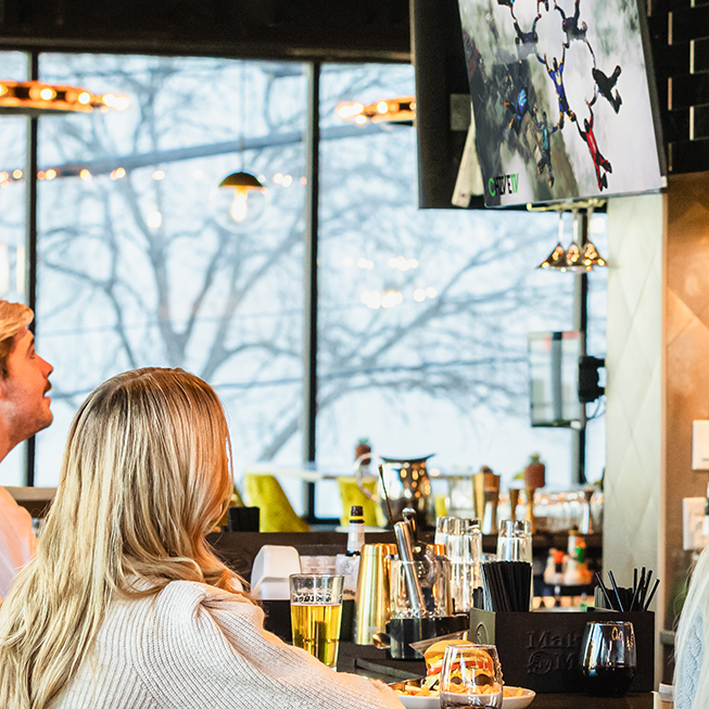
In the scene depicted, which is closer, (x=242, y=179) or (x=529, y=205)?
(x=529, y=205)

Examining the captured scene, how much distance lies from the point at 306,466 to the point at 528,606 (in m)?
12.5

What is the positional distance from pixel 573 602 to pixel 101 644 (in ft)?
23.3

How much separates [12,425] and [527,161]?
10.6 feet

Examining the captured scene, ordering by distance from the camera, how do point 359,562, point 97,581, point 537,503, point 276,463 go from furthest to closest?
point 276,463 > point 537,503 > point 359,562 > point 97,581

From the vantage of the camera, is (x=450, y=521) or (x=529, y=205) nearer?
(x=450, y=521)

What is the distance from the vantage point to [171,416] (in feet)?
13.8

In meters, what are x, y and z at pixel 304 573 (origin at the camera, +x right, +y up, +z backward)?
(-0.09, -0.39, -5.51)

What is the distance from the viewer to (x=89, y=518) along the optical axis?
4172 millimetres

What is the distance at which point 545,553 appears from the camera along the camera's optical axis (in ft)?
38.4

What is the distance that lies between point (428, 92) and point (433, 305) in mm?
8486

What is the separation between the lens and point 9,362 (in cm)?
646

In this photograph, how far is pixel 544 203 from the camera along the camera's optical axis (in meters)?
9.55

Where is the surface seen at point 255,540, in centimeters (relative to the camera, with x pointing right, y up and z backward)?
(-24, -45, -763)

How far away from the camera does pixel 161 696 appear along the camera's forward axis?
4020 mm

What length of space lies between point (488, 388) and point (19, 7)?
19.6 ft

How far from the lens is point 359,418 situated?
1825 centimetres

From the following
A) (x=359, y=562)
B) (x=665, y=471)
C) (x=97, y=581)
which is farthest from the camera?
(x=665, y=471)

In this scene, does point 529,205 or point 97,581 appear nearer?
point 97,581

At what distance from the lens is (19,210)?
17.2 metres

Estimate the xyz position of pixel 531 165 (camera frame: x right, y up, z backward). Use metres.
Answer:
(0.53, 0.57, -9.32)

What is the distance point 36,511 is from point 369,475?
3.90m

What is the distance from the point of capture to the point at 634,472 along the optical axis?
9.30 m
